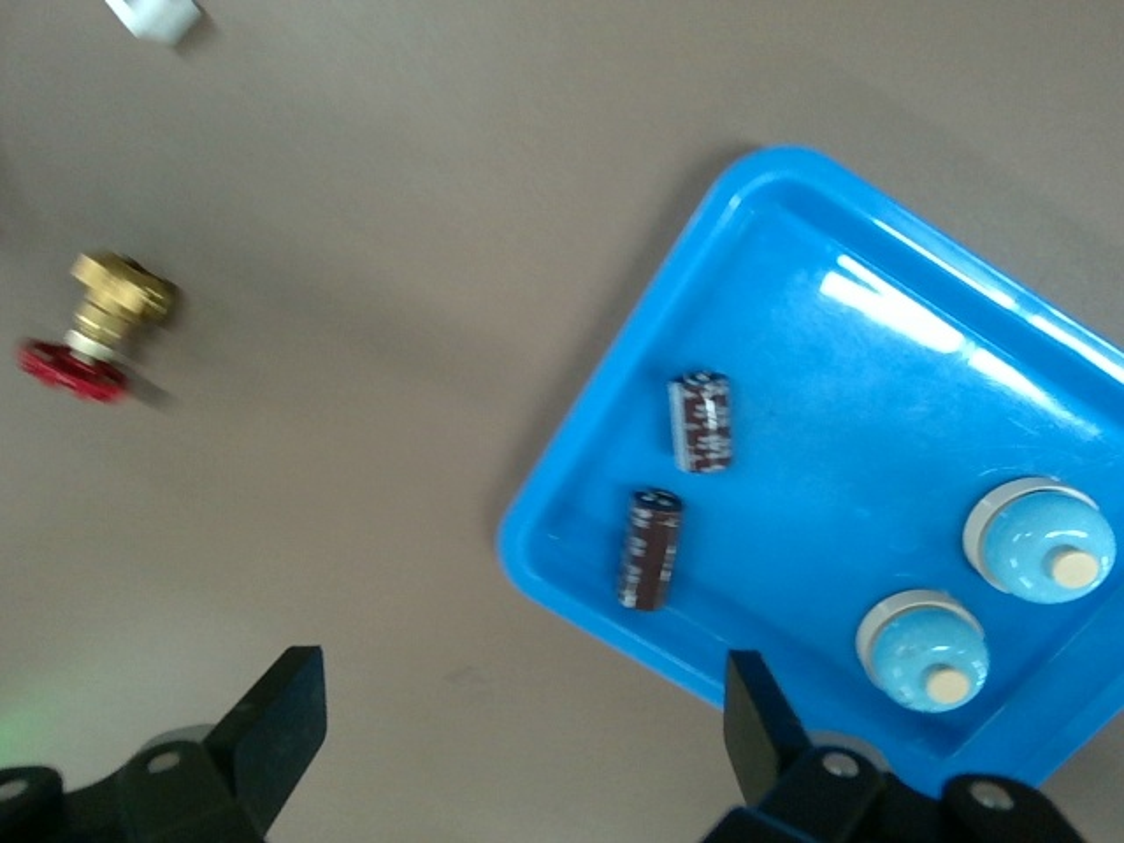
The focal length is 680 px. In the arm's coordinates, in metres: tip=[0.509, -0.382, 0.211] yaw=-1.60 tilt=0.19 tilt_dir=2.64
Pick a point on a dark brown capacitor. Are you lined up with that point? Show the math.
Dark brown capacitor: pixel (657, 510)
Going straight down, the gripper lands at: (579, 456)
Offset right in the picture ≈ 0.040 m
Offset up in the picture ≈ -0.030 m
Picture right, in the arm's axes = (cos(yaw), sin(yaw)) = (cos(-1.60), sin(-1.60)) = (-0.029, -1.000)
Picture up, in the arm's axes = (-sin(yaw), cos(yaw)) = (1.000, -0.029)
Move = offset right × picture right + offset up × picture up = 0.040 × (-0.029, -1.000) + (-0.030) × (1.000, -0.029) = (-0.031, -0.039) m
Goal = tip + move = (0.509, -0.382) + (-0.031, -0.039) = (0.478, -0.421) m
Distance to move = √((-0.031)² + (-0.039)²) = 0.050 m
Lined up (within 0.02 m)? 0.050 ≥ 0.02, so no
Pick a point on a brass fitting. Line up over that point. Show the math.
Brass fitting: pixel (127, 297)
Going straight down, the gripper lands at: (579, 456)
Offset right in the picture ≈ -0.237 m
Offset up in the picture ≈ 0.083 m
Picture right, in the arm's axes = (cos(yaw), sin(yaw)) = (cos(-1.60), sin(-1.60)) = (-0.029, -1.000)
Picture up, in the arm's axes = (-sin(yaw), cos(yaw)) = (1.000, -0.029)
Move = offset right × picture right + offset up × picture up = -0.237 × (-0.029, -1.000) + 0.083 × (1.000, -0.029) = (0.090, 0.235) m
Goal = tip + move = (0.509, -0.382) + (0.090, 0.235) = (0.599, -0.147) m
Distance to move = √(0.090² + 0.235²) = 0.252 m
Already lined up (within 0.02 m)? 0.252 ≥ 0.02, so no
